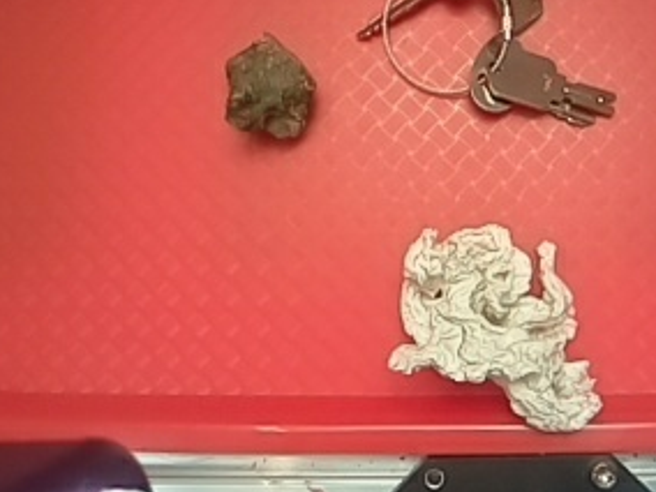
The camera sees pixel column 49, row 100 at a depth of 31.2 centimetres.
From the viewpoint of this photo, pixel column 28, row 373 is 30.7 centimetres away.
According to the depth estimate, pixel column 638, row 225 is 27.7 centimetres from the camera.
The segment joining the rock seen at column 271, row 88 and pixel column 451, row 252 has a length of 8.7 centimetres.
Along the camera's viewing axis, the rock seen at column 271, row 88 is 27.3 centimetres out.
